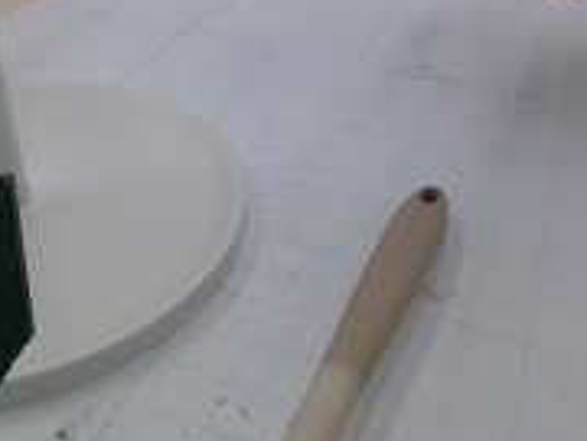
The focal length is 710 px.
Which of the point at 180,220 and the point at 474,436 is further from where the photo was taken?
the point at 180,220

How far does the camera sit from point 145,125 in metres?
0.36

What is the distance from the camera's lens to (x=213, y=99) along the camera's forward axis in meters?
0.41

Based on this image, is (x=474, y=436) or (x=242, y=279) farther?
(x=242, y=279)

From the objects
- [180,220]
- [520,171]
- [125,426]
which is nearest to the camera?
[125,426]

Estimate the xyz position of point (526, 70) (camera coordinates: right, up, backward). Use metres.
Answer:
(0.150, 0.096, -0.447)

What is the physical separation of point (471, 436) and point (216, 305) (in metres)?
0.10

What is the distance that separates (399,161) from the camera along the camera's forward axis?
14.36 inches

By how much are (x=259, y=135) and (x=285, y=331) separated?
140mm

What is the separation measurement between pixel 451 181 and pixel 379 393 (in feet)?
0.45

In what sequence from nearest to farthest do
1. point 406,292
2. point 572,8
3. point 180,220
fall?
1. point 406,292
2. point 180,220
3. point 572,8

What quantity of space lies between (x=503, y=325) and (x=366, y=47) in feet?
0.82

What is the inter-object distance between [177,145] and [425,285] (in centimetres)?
14.0

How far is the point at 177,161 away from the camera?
34.0cm

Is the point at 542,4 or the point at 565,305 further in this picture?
the point at 542,4

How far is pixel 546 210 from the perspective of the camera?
33.5cm

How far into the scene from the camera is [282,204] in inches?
13.14

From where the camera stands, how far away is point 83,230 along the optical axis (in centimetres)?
29.8

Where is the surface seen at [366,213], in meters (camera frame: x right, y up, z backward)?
(0.034, 0.003, -0.330)

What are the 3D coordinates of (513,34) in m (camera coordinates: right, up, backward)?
(0.156, 0.132, -0.492)

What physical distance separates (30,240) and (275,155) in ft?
0.43

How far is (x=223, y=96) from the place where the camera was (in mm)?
413

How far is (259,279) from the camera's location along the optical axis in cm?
29.3
